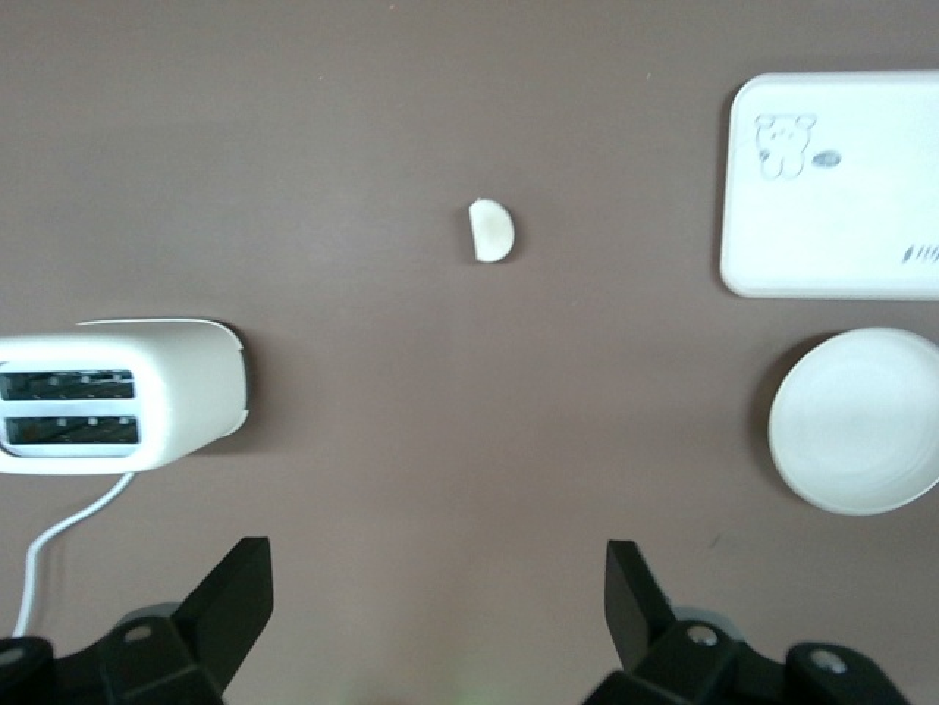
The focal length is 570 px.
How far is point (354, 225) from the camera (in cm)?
62.5
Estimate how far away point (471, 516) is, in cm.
66.4
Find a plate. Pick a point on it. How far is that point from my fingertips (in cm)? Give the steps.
Where the fingertips would meet: at (438, 574), depth: about 16.4 cm
Plate: at (856, 410), depth: about 61.5 cm
Forward = object depth - fingertip depth = 61.5 - 16.4 = 45.1 cm
Right of the fingertips: about 42.7 cm
Down from the fingertips: about -0.6 cm
Straight-line distance = sqrt(forward^2 + right^2 + down^2) = sqrt(45.1^2 + 42.7^2 + (-0.6)^2) = 62.1 cm
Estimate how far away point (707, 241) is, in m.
0.602
